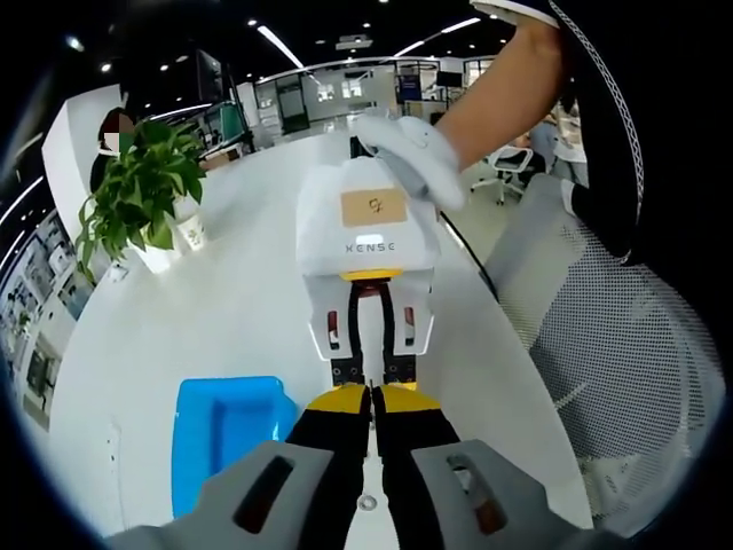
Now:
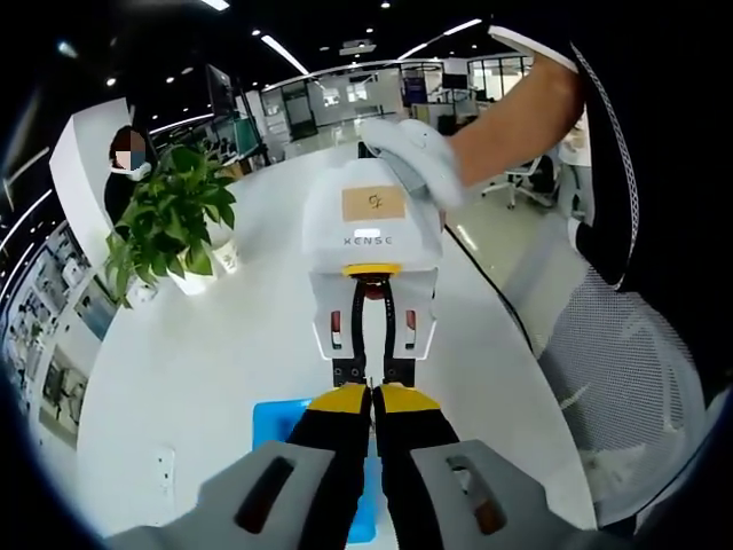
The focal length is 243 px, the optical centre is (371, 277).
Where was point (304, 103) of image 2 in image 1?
[297, 97]
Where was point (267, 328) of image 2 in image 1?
[218, 303]
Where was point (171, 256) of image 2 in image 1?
[134, 228]
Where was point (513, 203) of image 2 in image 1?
[502, 199]
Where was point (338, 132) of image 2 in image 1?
[330, 127]
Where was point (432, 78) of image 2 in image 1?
[427, 76]
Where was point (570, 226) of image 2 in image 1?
[564, 188]
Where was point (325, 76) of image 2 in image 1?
[321, 70]
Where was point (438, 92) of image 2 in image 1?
[432, 89]
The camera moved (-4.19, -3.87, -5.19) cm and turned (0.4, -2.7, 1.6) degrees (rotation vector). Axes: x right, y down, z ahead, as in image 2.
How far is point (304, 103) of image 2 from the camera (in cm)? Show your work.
Match in image 1: (297, 97)
Lens distortion: too large to triangulate
Depth ≈ 418.7 cm
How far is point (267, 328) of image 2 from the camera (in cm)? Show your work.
Match in image 1: (218, 303)
Lens distortion: too large to triangulate
Depth ≈ 38.9 cm
